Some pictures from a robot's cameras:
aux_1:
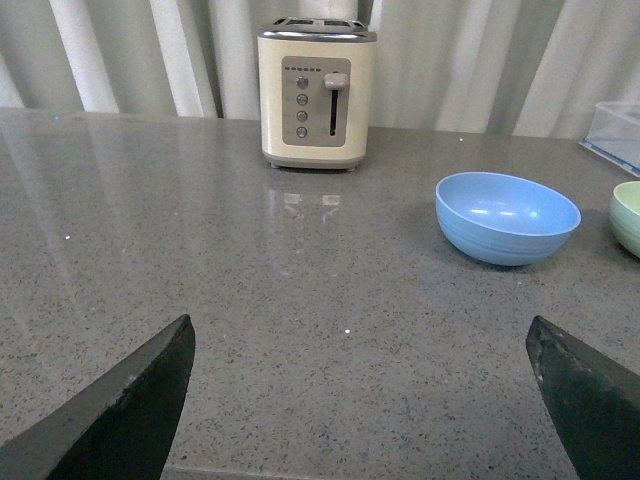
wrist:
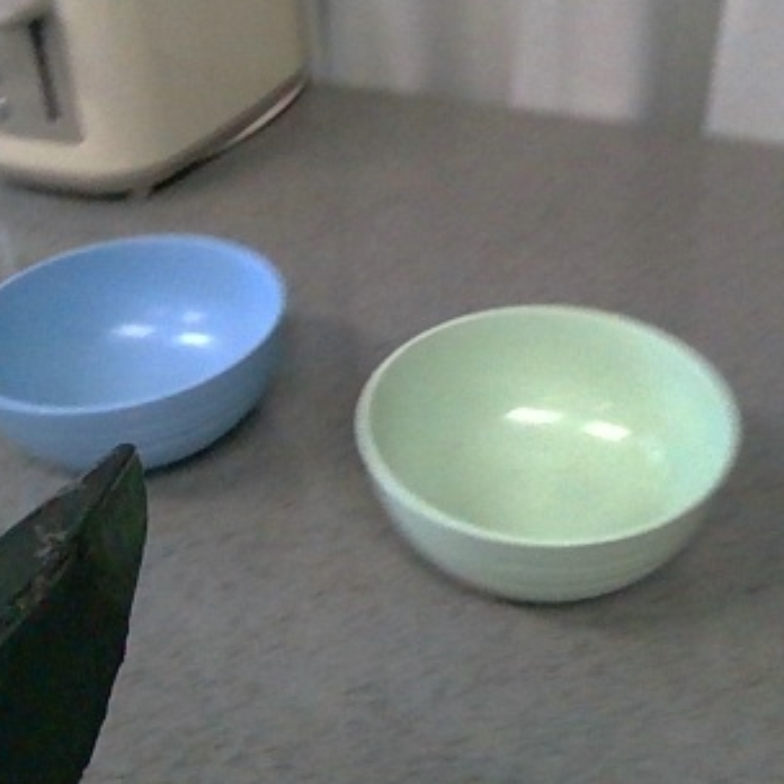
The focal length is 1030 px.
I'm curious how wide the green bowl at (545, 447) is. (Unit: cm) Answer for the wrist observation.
12.7
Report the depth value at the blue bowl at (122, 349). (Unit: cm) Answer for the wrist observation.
48.4
